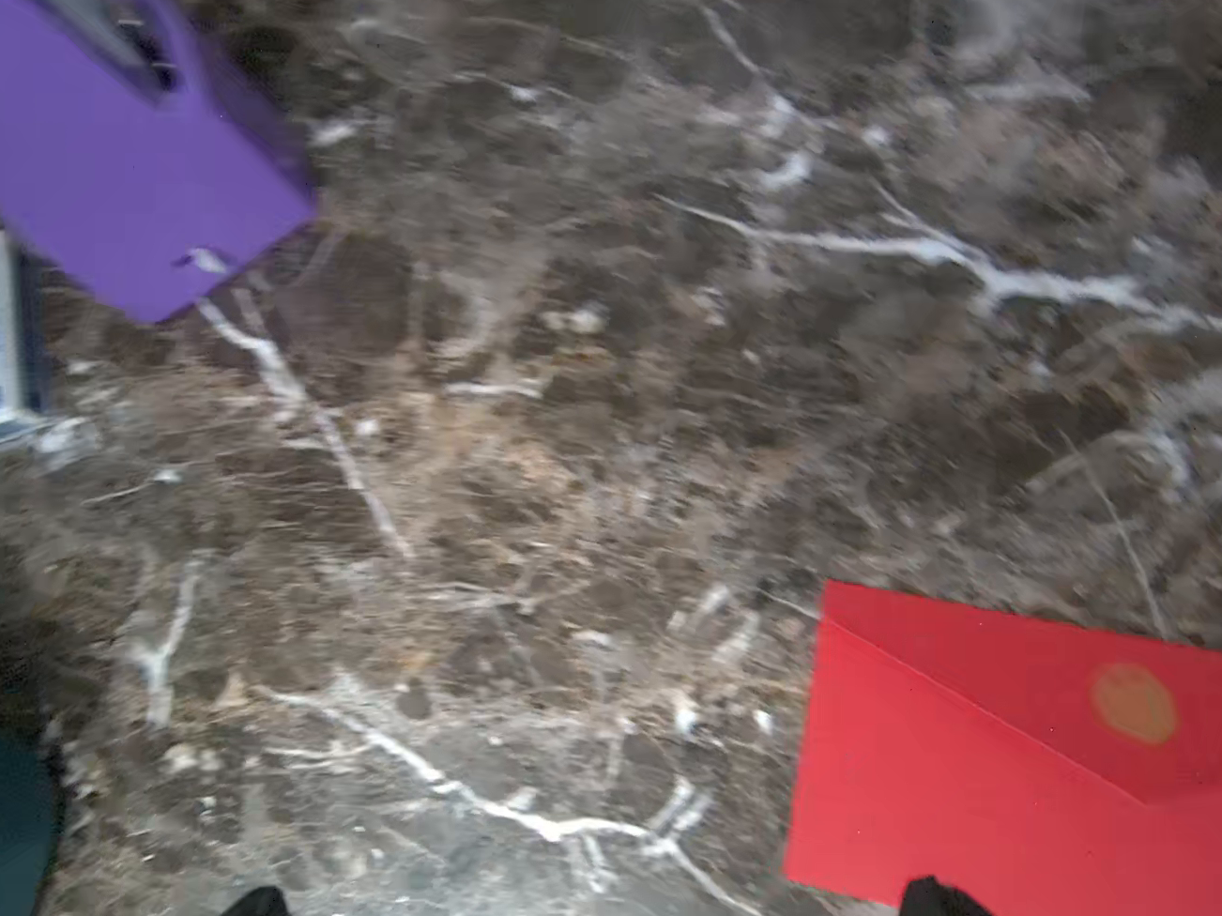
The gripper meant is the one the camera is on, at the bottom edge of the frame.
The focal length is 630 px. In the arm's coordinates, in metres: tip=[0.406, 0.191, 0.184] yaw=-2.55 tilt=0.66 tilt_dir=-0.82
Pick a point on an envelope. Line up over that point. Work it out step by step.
Envelope: at (1197, 815)
Going straight down, the gripper lands at: (650, 767)
Error right in the picture ≈ 0.199 m
Error up in the picture ≈ -0.011 m
Picture right, in the arm's axes = (cos(yaw), sin(yaw)) = (cos(-2.55), sin(-2.55)) = (-0.830, -0.558)
Picture up, in the arm's axes = (-sin(yaw), cos(yaw)) = (0.558, -0.830)
Move = error right × picture right + error up × picture up = 0.199 × (-0.830, -0.558) + (-0.011) × (0.558, -0.830) = (-0.171, -0.102) m
New position = tip + move = (0.406, 0.191) + (-0.171, -0.102) = (0.235, 0.089) m
Length of the move = √((-0.171)² + (-0.102)²) = 0.199 m
Lined up already (within 0.02 m)? 0.199 ≥ 0.02, so no
